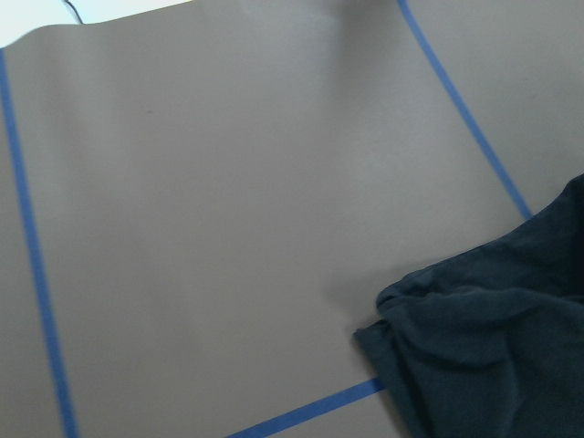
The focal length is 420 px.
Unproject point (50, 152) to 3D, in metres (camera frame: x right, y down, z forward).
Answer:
(-0.212, -0.060, 0.371)

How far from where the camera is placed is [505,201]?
371 mm

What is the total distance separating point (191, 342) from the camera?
32.1cm

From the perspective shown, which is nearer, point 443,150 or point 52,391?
point 52,391

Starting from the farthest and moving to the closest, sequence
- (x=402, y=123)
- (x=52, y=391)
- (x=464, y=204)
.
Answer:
(x=402, y=123), (x=464, y=204), (x=52, y=391)

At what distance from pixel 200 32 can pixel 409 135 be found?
0.229 metres

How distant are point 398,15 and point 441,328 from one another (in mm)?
315

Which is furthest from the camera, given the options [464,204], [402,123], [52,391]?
[402,123]

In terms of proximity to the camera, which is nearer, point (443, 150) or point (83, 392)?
point (83, 392)

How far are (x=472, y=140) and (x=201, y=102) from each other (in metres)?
0.253

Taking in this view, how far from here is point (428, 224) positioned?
36.0cm

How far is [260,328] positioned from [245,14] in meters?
0.313

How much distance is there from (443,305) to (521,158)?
0.533 feet

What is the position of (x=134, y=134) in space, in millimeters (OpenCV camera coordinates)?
(-142, -78, 381)

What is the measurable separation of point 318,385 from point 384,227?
0.451 feet

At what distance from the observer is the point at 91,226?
1.147 feet

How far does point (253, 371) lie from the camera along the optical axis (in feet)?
1.034

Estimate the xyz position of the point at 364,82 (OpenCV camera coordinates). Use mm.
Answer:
(69, -134, 408)

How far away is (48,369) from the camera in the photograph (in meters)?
0.312

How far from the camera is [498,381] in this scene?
313 mm

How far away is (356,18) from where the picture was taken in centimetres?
43.4

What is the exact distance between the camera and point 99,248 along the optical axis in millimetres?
344

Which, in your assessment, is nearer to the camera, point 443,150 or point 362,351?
point 362,351
